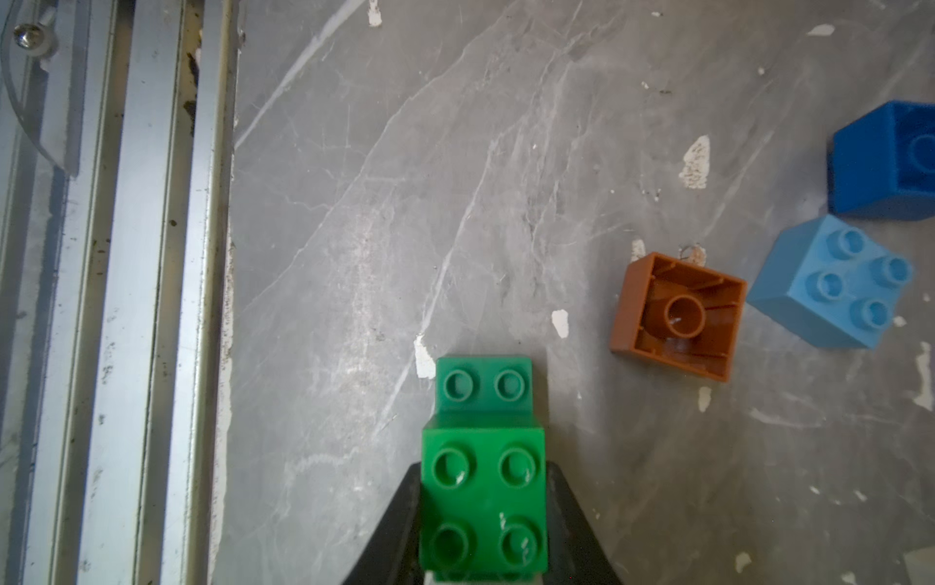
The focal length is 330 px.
Is it the metal rail near (141,254) or the green square lego brick near (483,502) that is closer to the gripper's fingertips?
=> The green square lego brick
For the light blue brick near (835,283) to reach the green square lego brick near (483,502), which vertical direction in the image does it need to move?
=> Down
Is the orange-brown brick near (677,316) within 5 cm of the gripper's fingertips, taking the shortest straight path? (yes/no)
=> No
Left or right: which way does the longer green brick near (483,384) travel to reach the light blue brick near (835,283) in this shot?
=> Right
Which vertical direction in the frame gets the light blue brick near (835,283) over to the longer green brick near (483,384)?
=> Down
